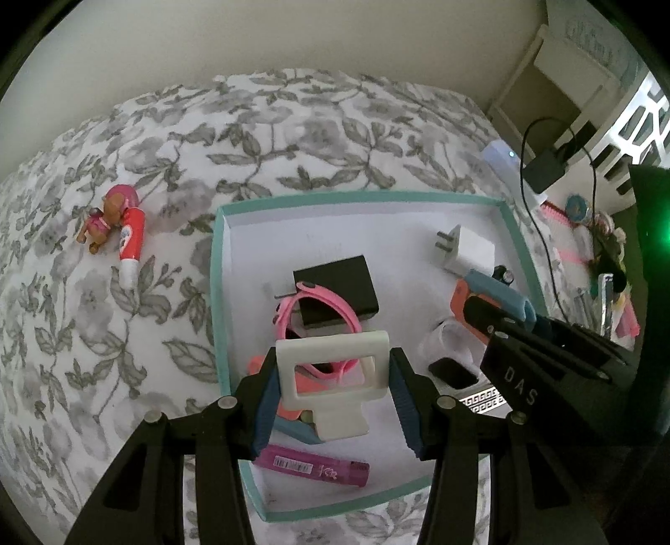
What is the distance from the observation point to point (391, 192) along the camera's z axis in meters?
0.205

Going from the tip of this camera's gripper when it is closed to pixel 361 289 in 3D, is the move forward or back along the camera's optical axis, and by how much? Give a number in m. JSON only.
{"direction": "forward", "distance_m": 0.039}

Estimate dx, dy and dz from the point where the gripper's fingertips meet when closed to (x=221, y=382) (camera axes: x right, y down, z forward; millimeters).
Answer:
(-70, 24, 11)

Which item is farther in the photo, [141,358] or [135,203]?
[135,203]

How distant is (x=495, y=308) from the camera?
0.132m

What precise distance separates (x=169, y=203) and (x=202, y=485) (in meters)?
0.242

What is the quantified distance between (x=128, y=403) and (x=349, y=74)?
521mm

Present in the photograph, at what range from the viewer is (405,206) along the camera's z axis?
0.225 metres

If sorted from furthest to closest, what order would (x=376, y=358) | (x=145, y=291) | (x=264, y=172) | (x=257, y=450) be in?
(x=264, y=172) → (x=145, y=291) → (x=376, y=358) → (x=257, y=450)

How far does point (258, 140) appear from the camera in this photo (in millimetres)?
234

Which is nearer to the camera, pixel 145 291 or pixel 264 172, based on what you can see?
pixel 145 291

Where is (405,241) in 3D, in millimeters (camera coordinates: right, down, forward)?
(64, -41, 222)

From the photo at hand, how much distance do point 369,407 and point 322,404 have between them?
0.079 m

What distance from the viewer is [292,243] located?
205 millimetres

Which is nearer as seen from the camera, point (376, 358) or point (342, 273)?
point (376, 358)

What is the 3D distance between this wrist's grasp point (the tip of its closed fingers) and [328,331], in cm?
5.6

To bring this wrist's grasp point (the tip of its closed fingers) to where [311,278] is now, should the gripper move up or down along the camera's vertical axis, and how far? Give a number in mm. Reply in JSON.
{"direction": "up", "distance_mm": 41}

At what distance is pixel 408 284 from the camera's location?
8.24 inches

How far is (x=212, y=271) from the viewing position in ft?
0.525

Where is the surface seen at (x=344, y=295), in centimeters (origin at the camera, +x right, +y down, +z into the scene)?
(0.6, 0.5, 16.7)

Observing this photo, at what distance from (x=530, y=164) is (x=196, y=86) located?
506mm

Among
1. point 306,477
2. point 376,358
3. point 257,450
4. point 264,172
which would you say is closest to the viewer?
point 257,450

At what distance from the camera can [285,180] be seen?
0.744ft

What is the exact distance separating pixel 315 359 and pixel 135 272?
0.178 meters

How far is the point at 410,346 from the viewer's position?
7.61 inches

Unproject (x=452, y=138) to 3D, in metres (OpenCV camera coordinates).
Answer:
(0.169, -0.214, 0.296)

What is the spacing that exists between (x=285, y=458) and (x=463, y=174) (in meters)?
0.350
